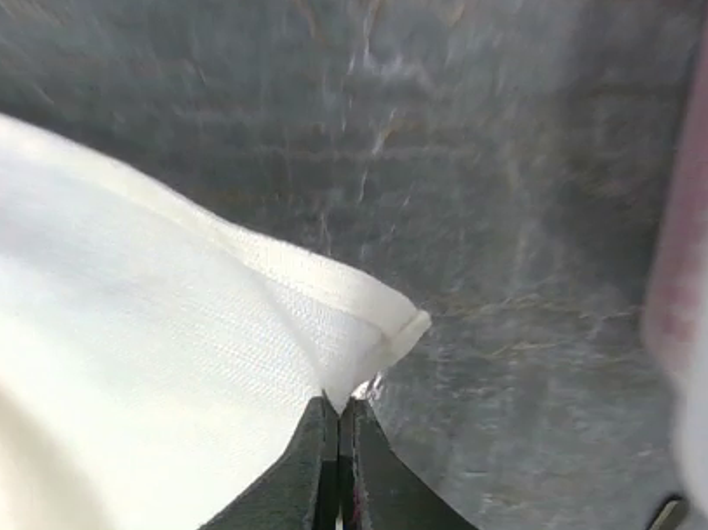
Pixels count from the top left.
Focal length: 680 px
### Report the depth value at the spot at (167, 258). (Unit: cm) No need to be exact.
26 cm

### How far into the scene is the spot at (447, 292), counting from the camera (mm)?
272 mm

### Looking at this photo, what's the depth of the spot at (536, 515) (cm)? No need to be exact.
28 cm

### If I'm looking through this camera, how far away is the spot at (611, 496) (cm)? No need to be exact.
28 cm

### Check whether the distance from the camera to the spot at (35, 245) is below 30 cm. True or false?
true

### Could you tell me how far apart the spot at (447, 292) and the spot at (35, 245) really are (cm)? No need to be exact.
16 cm

